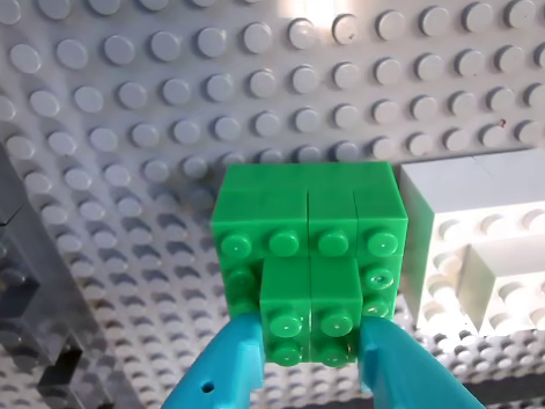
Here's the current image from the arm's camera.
Which of the two, the surface at (59, 262) or the surface at (330, 205), is further from the camera? Answer: surface at (59, 262)
How far away from the viewer does the surface at (124, 88) sit (inches)? Roughly is fine. Leave out the unit. Answer: 3
What depth would a depth sensor at the camera report for the surface at (251, 8) (inches)? Roughly is fine. Leave out the unit. Answer: 3
Tell me how far it is between the surface at (251, 8) and the surface at (539, 194). Answer in inches. Roughly is fine. Leave out the unit. Answer: 2
For this image, determine the depth of the surface at (539, 194). Answer in inches. Roughly is fine. Leave out the unit. Answer: 3
